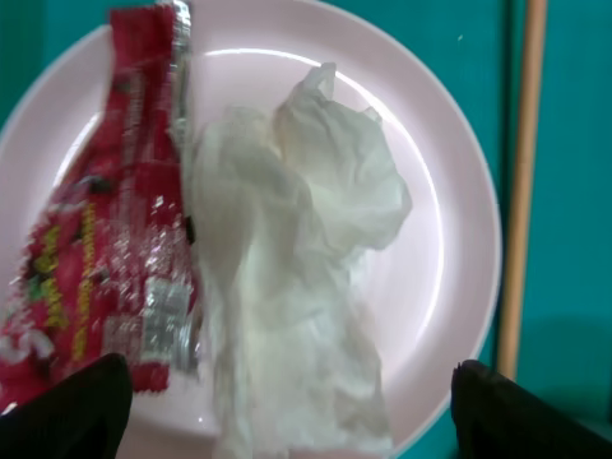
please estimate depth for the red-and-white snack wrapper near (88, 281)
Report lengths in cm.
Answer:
~14.0 cm
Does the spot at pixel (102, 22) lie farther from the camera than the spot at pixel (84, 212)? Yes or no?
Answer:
yes
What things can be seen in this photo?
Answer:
A pale plate, a crumpled white tissue, a red wrapper, a thin wooden stick, a teal surface and the dark tips of a gripper.
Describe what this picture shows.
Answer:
A crumpled white tissue and a shiny red wrapper lie on a pale plate on a teal surface, with a thin wooden stick to the right and dark gripper tips at the bottom.
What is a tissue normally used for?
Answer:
Wiping hands, faces or small spills.
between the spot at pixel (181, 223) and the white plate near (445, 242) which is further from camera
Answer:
the white plate near (445, 242)
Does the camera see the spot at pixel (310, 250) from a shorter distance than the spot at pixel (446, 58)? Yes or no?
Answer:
yes
